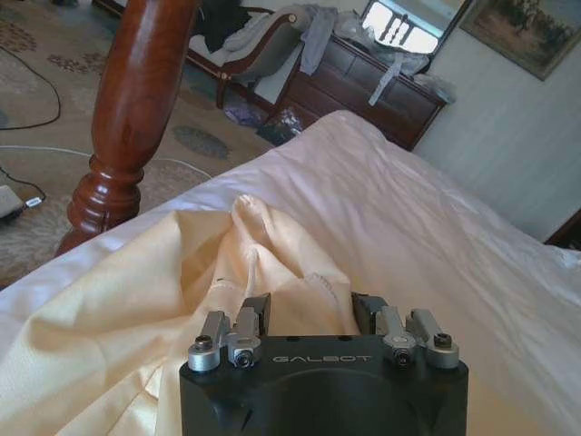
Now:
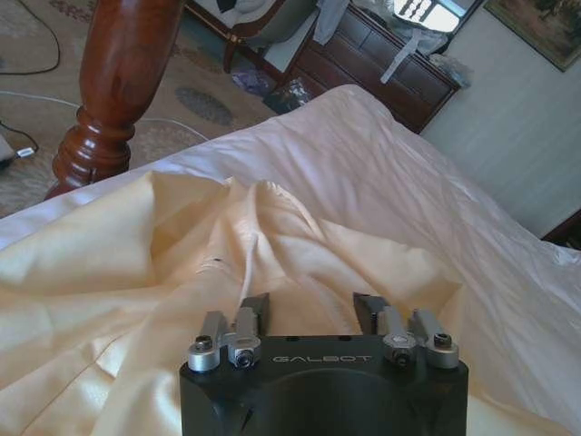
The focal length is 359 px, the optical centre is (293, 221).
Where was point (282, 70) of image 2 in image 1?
[273, 101]
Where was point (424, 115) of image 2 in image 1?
[414, 133]
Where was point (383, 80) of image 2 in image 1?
[371, 103]
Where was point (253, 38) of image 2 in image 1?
[243, 74]
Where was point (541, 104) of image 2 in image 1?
[526, 113]
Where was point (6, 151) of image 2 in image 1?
[15, 202]
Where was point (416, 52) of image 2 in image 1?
[400, 74]
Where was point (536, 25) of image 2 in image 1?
[512, 40]
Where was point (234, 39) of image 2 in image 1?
[225, 77]
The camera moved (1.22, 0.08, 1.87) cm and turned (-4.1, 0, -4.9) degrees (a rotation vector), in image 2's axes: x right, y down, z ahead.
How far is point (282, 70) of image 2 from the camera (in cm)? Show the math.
In image 1: (273, 101)
Lens distortion: small
With the camera's turn undone = (273, 101) rotated by (4.1, 0, 4.9) degrees = (284, 70)
Parallax in x = 284 - 282 = 2 px, too small to triangulate
Depth by eye ≈ 333.9 cm
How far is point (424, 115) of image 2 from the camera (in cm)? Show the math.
In image 1: (414, 133)
Lens distortion: small
With the camera's turn undone = (414, 133) rotated by (4.1, 0, 4.9) degrees = (425, 116)
Parallax in x = 425 - 424 = 1 px, too small to triangulate
Depth by eye ≈ 274.6 cm
